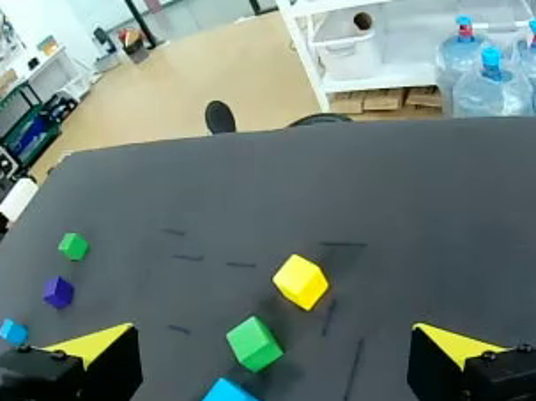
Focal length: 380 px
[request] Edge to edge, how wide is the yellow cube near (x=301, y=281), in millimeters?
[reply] ~42 mm
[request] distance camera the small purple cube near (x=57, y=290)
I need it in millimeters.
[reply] ~422 mm
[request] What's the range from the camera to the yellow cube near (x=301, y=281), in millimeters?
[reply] ~297 mm
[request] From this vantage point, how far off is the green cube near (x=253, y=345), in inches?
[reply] ~10.8 in
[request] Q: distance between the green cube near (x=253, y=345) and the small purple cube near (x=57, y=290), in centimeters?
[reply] ~31.7 cm
